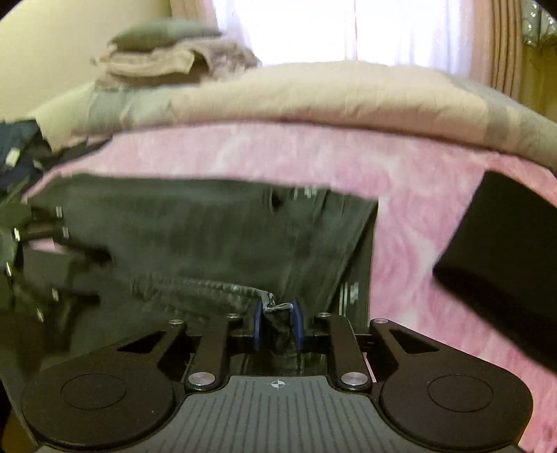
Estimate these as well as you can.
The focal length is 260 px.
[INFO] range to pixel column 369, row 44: 125.4 cm
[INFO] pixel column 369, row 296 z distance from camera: 22.1 cm
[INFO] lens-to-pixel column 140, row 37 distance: 72.7 cm
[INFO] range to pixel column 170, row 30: 70.8 cm
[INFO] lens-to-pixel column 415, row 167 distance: 39.9 cm
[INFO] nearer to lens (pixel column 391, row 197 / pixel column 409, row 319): pixel column 409, row 319
